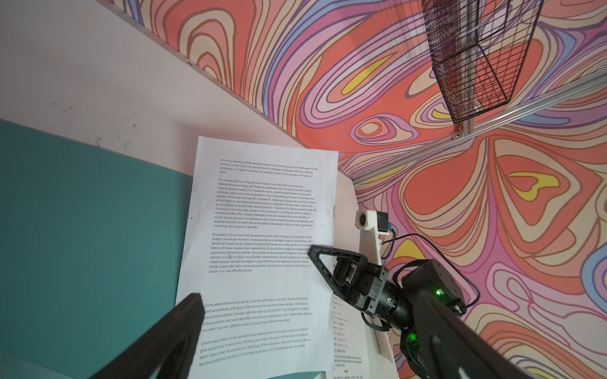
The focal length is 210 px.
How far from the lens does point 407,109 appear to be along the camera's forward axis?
664mm

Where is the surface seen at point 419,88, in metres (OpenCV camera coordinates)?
(0.319, -0.258, 0.596)

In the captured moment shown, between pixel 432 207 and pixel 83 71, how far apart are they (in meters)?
0.935

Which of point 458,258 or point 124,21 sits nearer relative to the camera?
point 124,21

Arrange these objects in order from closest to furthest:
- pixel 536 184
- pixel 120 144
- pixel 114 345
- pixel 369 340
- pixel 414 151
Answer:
pixel 114 345 < pixel 120 144 < pixel 369 340 < pixel 536 184 < pixel 414 151

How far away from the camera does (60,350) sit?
0.177m

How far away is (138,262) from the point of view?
23.8 centimetres

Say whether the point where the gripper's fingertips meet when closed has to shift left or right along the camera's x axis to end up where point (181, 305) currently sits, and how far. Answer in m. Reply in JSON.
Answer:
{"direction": "left", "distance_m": 0.048}

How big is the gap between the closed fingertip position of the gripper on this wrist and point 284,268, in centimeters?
22.6

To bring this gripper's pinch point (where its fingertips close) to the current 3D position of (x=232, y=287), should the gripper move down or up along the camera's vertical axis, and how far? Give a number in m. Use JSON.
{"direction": "down", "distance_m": 0.076}

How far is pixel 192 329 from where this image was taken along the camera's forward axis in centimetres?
8.7

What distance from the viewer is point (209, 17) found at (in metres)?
0.372

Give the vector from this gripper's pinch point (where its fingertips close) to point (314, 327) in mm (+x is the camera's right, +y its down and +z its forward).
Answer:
(15, 148, 226)

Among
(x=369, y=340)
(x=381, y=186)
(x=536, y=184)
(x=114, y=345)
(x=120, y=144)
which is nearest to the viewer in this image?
(x=114, y=345)

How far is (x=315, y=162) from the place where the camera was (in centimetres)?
34.2

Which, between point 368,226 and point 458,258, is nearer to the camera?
point 368,226

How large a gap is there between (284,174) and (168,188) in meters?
0.159

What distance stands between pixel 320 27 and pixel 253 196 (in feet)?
1.130

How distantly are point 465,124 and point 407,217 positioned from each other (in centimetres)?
35.7

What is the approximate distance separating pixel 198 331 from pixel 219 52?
0.470m

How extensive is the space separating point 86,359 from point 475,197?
0.944 metres

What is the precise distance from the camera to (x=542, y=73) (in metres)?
0.598

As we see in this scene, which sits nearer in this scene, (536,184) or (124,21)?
(124,21)

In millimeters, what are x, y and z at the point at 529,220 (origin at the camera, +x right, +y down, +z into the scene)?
(665, 95, 628)

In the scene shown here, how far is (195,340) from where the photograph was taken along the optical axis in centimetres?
9.0

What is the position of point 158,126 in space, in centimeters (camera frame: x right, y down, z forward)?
(-21.4, -8.2, 30.9)

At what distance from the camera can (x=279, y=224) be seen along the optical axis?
314 millimetres
